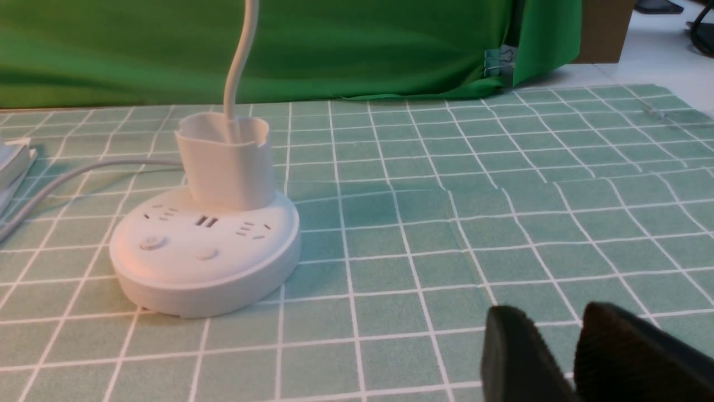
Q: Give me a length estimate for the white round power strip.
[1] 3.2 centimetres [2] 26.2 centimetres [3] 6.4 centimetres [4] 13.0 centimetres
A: 4
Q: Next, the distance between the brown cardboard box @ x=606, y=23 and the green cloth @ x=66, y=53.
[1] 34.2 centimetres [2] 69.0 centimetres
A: 2
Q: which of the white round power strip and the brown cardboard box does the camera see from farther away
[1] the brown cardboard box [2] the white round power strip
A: 1
